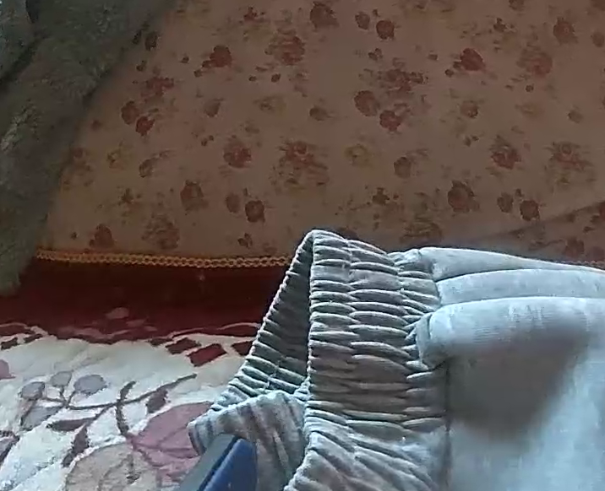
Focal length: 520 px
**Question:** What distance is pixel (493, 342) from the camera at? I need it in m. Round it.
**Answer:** 0.15 meters.

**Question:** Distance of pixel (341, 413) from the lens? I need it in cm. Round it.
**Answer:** 16 centimeters.

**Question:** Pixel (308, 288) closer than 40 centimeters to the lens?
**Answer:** Yes.

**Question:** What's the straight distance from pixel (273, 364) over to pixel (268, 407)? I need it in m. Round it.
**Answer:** 0.03 meters.

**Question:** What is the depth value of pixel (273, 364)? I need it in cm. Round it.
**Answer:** 19 centimeters.

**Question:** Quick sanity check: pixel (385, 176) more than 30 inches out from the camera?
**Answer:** No.

